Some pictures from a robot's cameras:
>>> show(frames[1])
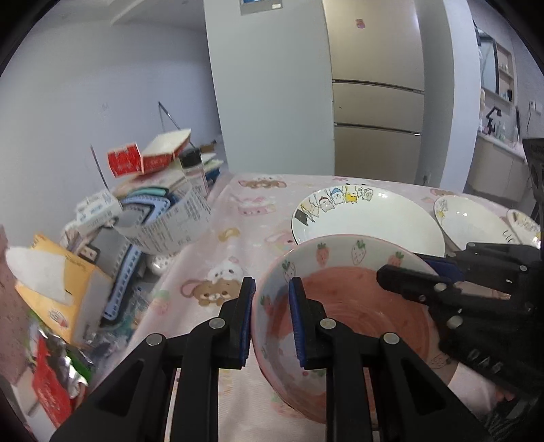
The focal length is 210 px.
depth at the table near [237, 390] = 13.0 centimetres.
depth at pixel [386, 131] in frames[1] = 91.6 centimetres.
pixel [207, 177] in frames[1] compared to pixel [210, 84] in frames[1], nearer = Pixel [207, 177] in frames[1].
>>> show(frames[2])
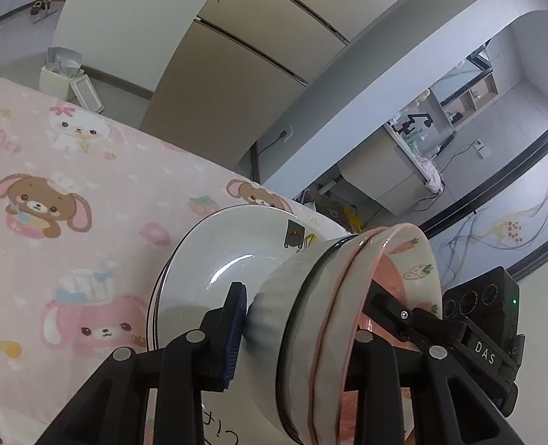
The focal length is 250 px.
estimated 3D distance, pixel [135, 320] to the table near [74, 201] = 10.1 centimetres.
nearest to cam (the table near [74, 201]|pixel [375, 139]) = The table near [74, 201].
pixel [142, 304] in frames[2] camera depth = 14.8 centimetres.
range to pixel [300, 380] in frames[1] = 9.9 centimetres.
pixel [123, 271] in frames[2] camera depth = 15.1 centimetres.
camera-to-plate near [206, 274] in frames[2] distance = 15.7 centimetres.
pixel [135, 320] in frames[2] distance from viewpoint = 13.8 centimetres.
